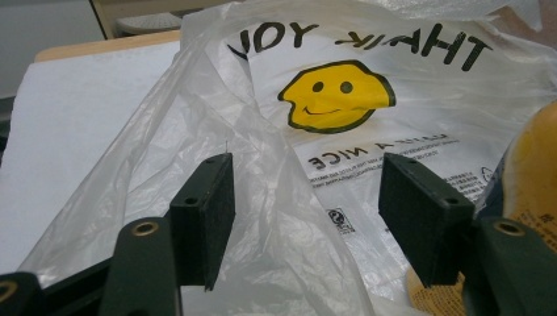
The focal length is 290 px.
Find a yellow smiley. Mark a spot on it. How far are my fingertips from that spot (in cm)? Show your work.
Where the fingertips would meet: pixel (303, 177), depth: about 11.4 cm
Yellow smiley: pixel (335, 94), depth: about 26.4 cm
Forward = object depth - fingertip depth = 26.4 - 11.4 = 15.0 cm
Right of the fingertips: about 4.3 cm
Down from the fingertips: about -6.7 cm
Distance = sqrt(forward^2 + right^2 + down^2) = sqrt(15.0^2 + 4.3^2 + (-6.7)^2) = 17.0 cm
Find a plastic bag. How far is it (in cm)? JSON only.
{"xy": [294, 270], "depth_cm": 17.2}
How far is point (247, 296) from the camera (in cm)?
16.2
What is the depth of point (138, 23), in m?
1.578
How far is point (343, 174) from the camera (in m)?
0.237
